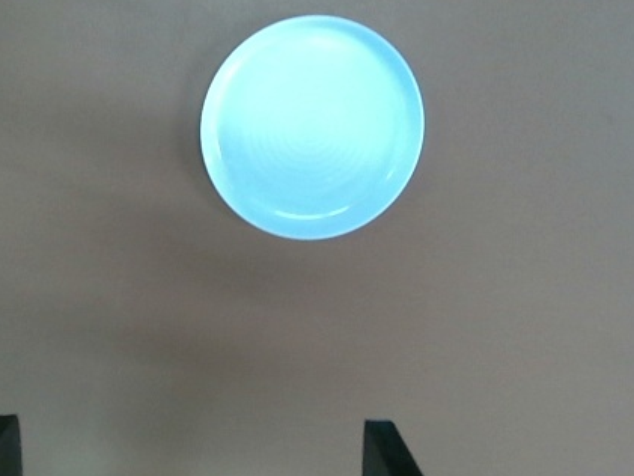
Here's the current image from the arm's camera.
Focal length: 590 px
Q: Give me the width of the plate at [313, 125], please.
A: 18.6 centimeters
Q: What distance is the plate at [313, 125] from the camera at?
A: 49.6 centimeters
